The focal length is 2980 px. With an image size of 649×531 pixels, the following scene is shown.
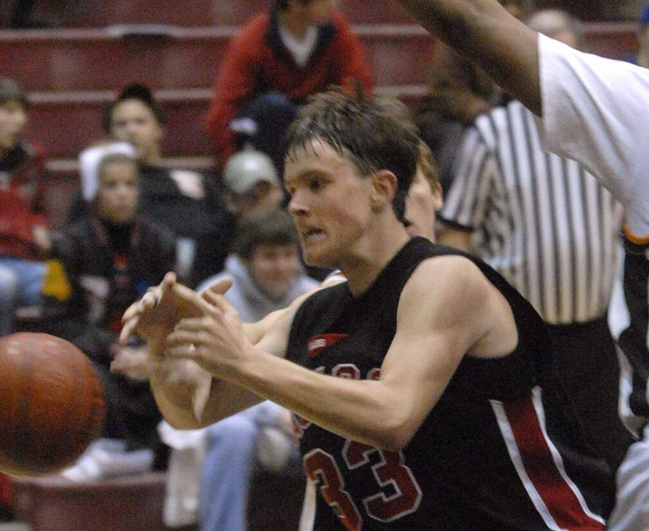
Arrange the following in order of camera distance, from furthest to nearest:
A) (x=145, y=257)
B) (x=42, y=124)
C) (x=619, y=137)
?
(x=42, y=124) > (x=145, y=257) > (x=619, y=137)

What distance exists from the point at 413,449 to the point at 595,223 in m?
4.78

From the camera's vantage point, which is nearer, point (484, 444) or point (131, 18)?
point (484, 444)

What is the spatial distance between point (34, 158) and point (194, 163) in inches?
60.4

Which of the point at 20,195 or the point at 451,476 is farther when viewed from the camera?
the point at 20,195

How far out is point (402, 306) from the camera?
211 inches

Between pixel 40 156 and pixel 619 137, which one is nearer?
pixel 619 137

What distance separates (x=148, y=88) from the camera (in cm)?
1463

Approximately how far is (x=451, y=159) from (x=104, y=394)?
443 centimetres

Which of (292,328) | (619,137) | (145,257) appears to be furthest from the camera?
(145,257)

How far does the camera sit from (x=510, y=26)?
495 centimetres

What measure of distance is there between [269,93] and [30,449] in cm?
708

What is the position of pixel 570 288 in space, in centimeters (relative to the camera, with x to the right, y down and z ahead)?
(84, 8, 1016)

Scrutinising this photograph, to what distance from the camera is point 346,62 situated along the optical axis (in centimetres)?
1360

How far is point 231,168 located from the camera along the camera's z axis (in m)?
12.7

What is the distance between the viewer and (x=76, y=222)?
485 inches

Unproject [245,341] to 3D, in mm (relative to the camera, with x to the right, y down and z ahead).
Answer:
(-133, 129, 5044)

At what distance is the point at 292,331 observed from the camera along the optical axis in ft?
19.7

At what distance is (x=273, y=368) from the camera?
5012 mm

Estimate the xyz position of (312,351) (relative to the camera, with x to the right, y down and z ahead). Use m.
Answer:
(-0.02, 0.16, 5.73)

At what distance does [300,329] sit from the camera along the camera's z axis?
5.97 meters

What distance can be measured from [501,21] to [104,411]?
7.04 ft

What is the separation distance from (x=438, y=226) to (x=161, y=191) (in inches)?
48.2
